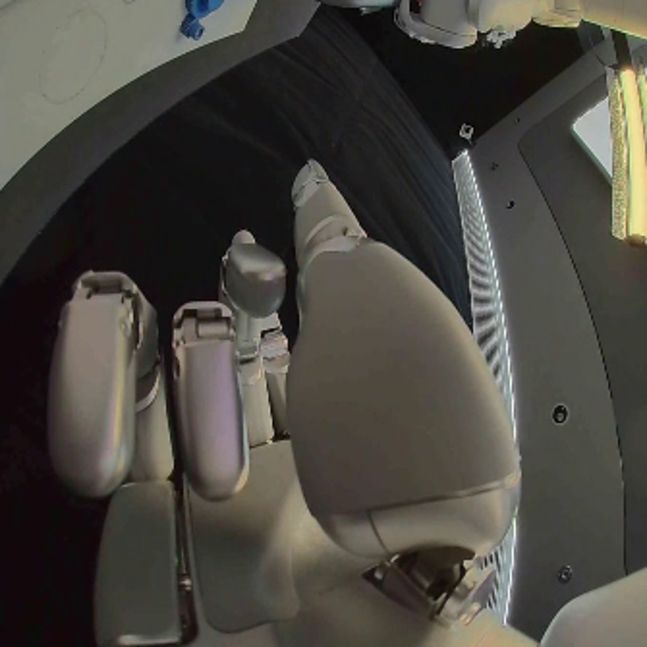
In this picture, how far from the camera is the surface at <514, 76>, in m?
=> The camera is 1.968 meters from the surface at <514, 76>.
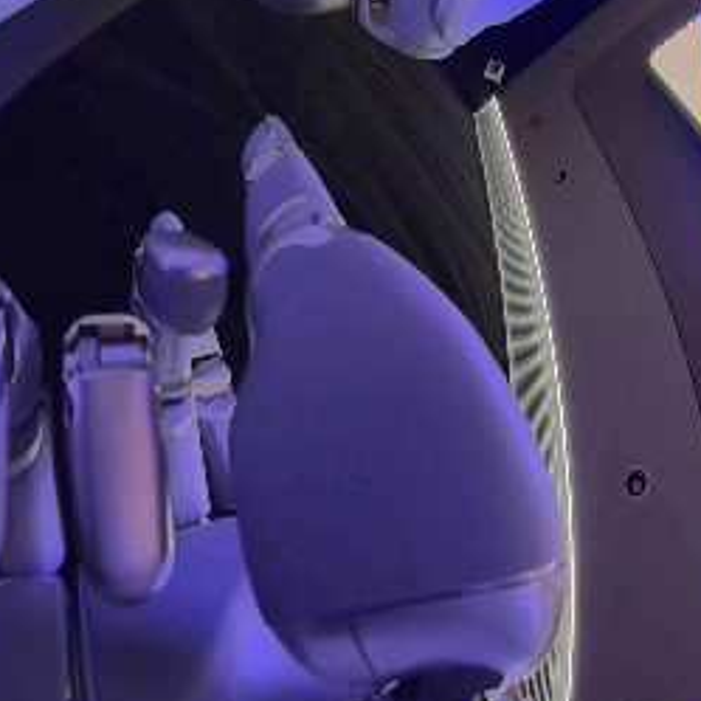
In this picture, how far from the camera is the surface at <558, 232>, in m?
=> The camera is 1.925 meters from the surface at <558, 232>.
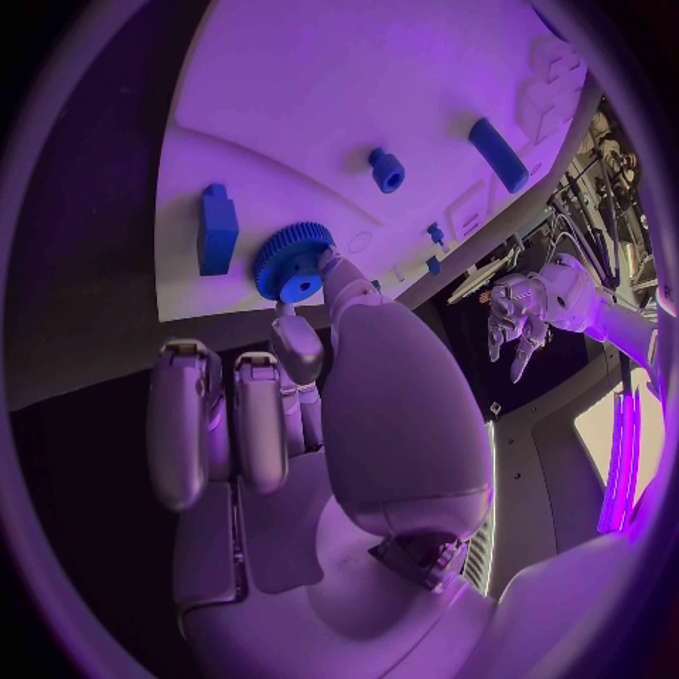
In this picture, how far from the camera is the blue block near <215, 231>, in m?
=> The camera is 0.054 meters from the blue block near <215, 231>.
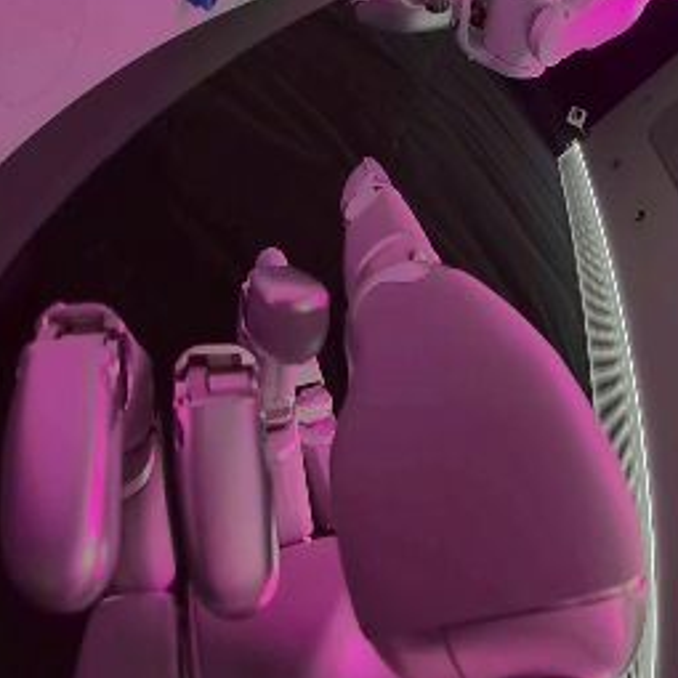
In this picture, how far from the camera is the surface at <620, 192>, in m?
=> The camera is 1.900 meters from the surface at <620, 192>.
